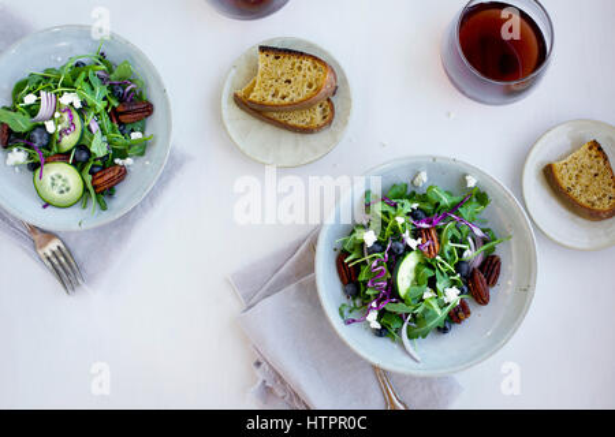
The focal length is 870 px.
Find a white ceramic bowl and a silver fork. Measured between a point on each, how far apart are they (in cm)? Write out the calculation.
White ceramic bowl: pixel (483, 318), depth ≈ 82.3 cm
Silver fork: pixel (384, 381), depth ≈ 84.8 cm
Offset across the image ≈ 11.1 cm
Depth offset = 84.8 − 82.3 = 2.5 cm
Total distance = √(offset across the image² + depth offset²) = √(11.1² + 2.5²) = 11.4 cm
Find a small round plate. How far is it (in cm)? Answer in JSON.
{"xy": [276, 137], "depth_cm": 85.5}
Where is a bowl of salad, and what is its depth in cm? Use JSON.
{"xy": [425, 266], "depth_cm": 79.8}
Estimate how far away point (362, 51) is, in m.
0.889
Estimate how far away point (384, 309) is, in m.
0.814
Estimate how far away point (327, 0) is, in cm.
89.3
